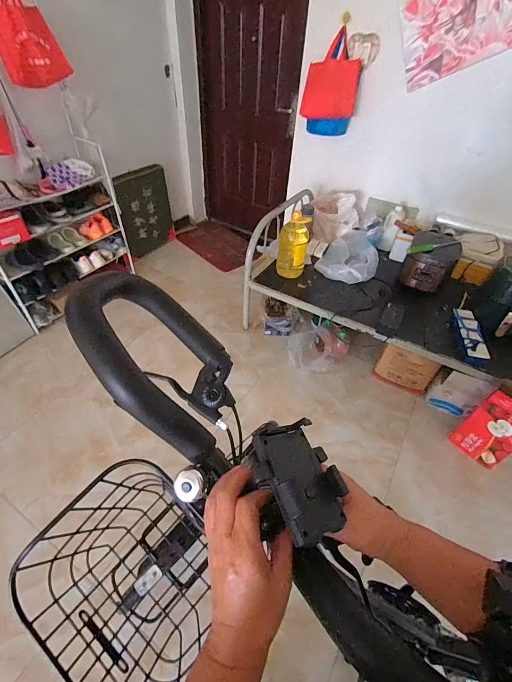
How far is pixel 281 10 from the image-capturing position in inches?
78.76

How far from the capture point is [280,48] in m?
2.139

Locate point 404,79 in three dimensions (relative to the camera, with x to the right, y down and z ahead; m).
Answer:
(0.803, -1.414, 1.740)

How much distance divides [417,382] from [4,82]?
8.337ft

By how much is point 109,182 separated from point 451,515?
258.8 cm

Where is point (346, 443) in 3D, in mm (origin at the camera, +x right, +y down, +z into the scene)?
(426, 486, 1506)

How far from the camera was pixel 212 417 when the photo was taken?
418 millimetres

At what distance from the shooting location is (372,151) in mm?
2050

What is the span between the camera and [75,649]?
45.7 centimetres

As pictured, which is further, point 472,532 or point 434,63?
point 434,63

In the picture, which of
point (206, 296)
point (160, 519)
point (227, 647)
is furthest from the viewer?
point (206, 296)

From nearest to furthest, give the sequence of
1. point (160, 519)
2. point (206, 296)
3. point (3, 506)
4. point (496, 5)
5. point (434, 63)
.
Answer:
point (160, 519) → point (3, 506) → point (496, 5) → point (434, 63) → point (206, 296)

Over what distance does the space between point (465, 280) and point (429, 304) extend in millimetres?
351

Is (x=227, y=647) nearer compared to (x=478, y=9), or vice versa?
(x=227, y=647)

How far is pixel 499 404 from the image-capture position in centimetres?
136.0

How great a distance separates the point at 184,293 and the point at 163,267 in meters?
0.306

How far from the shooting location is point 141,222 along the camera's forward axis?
8.325 feet

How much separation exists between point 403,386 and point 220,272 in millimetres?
1644

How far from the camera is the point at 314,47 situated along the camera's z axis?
183.3cm

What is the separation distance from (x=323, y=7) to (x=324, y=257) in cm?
128.2

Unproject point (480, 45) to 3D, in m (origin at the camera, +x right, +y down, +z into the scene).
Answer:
(1.061, -1.398, 1.519)

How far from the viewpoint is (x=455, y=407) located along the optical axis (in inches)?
65.12

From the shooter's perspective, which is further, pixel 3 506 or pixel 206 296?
pixel 206 296
